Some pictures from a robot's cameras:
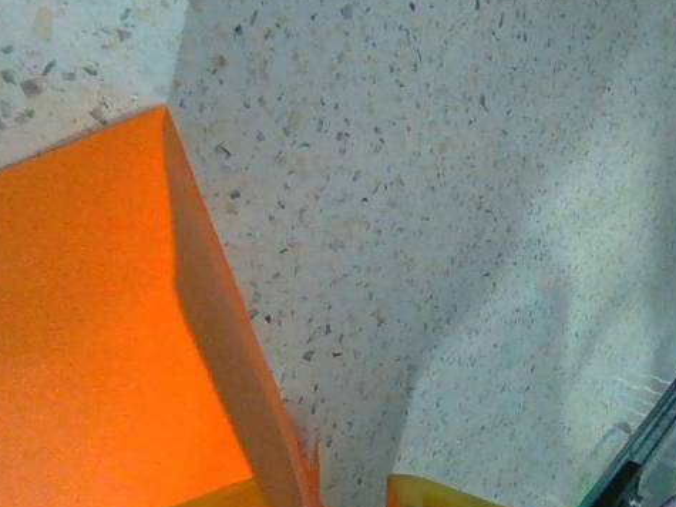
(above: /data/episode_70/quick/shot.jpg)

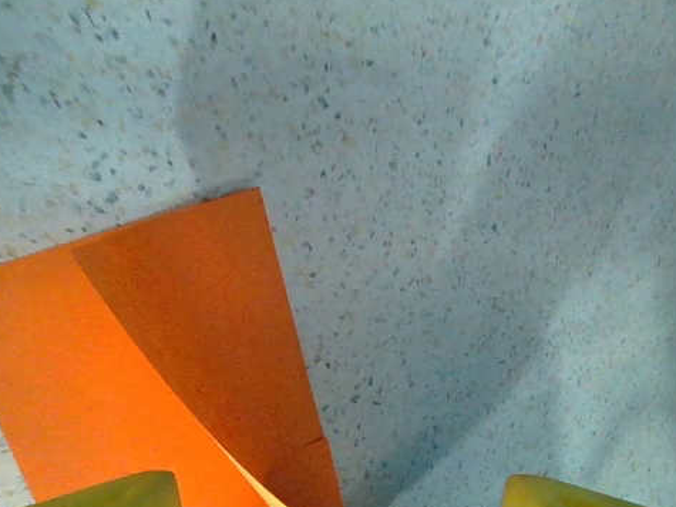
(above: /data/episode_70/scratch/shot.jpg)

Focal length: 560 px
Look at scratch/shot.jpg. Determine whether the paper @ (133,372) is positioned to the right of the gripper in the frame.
no
